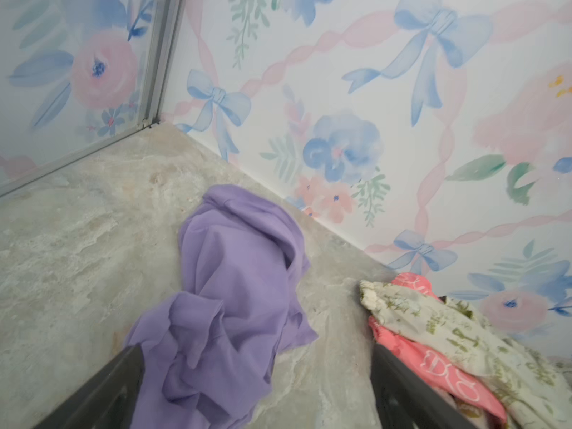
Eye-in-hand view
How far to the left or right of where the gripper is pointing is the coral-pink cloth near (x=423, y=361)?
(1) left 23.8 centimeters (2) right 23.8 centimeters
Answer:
(2) right 23.8 centimeters
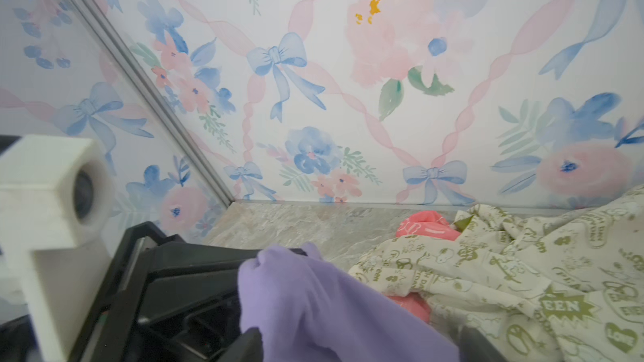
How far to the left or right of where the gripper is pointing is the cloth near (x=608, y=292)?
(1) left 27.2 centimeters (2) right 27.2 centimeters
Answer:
(2) right 27.2 centimeters
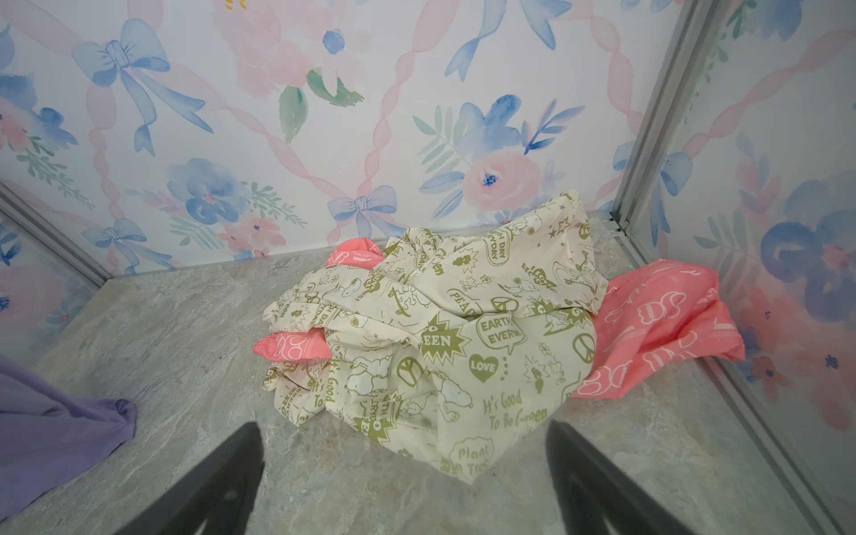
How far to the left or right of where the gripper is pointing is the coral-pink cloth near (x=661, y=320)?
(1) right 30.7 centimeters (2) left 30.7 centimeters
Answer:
(1) right 30.7 centimeters
